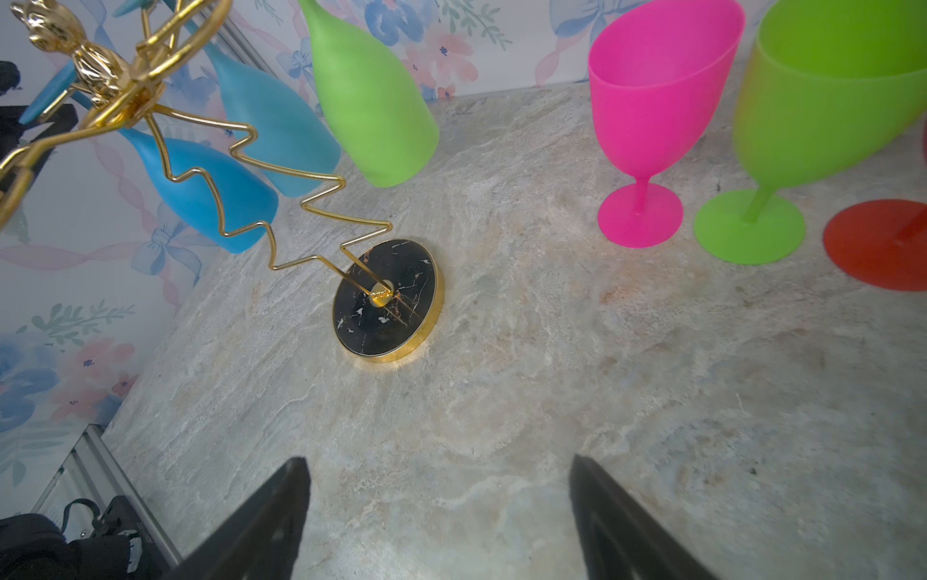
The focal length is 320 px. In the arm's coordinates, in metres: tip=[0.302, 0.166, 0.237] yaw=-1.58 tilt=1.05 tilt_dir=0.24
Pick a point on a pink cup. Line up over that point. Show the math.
Pink cup: pixel (661, 57)
Spot straight below the gripper: (540, 487)
Error right in the picture ≈ 0.148 m
Error up in the picture ≈ 0.253 m
Picture right, in the arm's axes = (cos(yaw), sin(yaw)) = (cos(-1.58), sin(-1.58)) = (-0.009, -1.000)
Picture up, in the arm's axes = (-sin(yaw), cos(yaw)) = (1.000, -0.009)
Move = error right × picture right + error up × picture up = 0.148 × (-0.009, -1.000) + 0.253 × (1.000, -0.009) = (0.252, -0.150) m
Target = tip + move = (0.302, 0.166) + (0.252, -0.150) = (0.554, 0.016) m
Distance to move = √(0.252² + (-0.150)²) = 0.293 m
Lined up already (within 0.02 m)? 0.293 ≥ 0.02, so no
